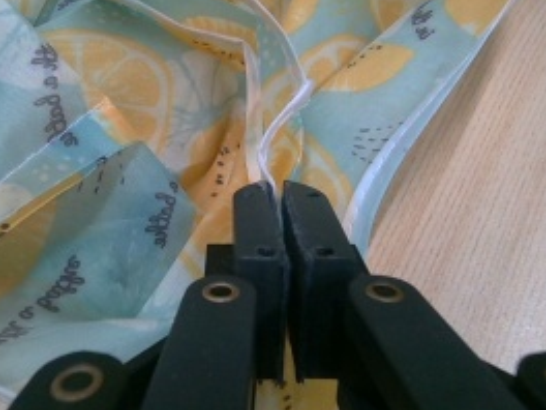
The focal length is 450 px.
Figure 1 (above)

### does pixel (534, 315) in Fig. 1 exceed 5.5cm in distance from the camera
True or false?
true

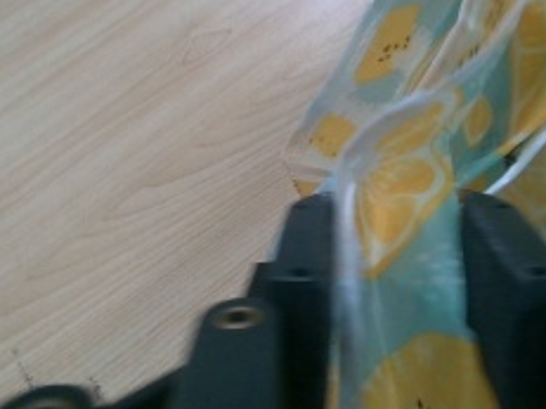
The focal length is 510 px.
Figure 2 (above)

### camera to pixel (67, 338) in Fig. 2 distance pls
around 21.9cm

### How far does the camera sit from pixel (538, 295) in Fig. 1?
around 13.7cm

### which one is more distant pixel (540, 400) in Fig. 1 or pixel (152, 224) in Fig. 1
pixel (152, 224) in Fig. 1

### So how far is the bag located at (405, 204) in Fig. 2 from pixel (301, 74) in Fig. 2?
around 16.4cm

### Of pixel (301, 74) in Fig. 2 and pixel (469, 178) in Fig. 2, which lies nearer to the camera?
pixel (469, 178) in Fig. 2

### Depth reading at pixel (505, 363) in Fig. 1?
around 13.0cm

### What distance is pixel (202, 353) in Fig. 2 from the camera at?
around 6.7cm

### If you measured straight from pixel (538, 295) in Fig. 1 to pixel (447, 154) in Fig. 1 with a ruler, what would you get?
around 4.9cm

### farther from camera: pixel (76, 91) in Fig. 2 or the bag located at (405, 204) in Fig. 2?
pixel (76, 91) in Fig. 2

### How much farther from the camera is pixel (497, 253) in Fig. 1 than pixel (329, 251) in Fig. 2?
5.3cm

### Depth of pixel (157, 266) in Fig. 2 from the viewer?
around 22.4cm

